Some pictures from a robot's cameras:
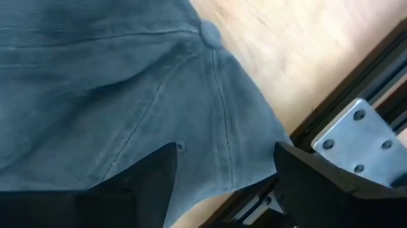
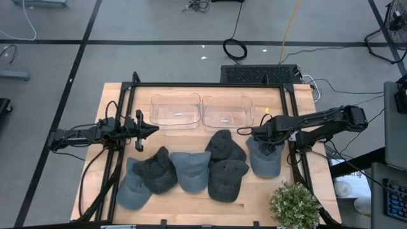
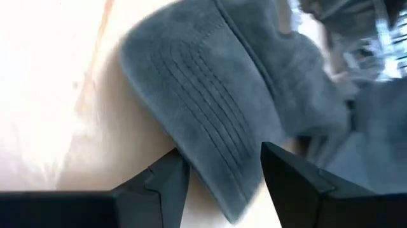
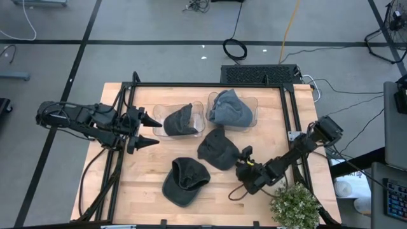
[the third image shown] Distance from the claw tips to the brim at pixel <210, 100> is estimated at 3 cm.
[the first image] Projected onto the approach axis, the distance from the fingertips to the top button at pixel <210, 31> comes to 4 cm.
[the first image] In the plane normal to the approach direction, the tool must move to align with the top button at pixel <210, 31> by 1 cm left and 6 cm up.
